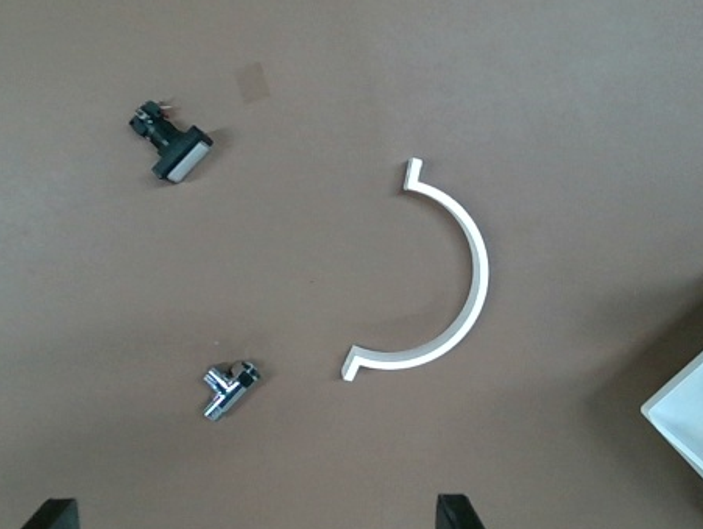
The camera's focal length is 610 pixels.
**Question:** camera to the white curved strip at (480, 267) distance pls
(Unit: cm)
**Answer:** 52.1

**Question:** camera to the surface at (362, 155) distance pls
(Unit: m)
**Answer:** 0.516

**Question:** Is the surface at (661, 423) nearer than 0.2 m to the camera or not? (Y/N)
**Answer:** N

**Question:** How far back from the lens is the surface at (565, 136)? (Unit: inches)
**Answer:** 20.6

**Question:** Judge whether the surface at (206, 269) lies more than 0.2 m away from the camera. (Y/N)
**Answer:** Y

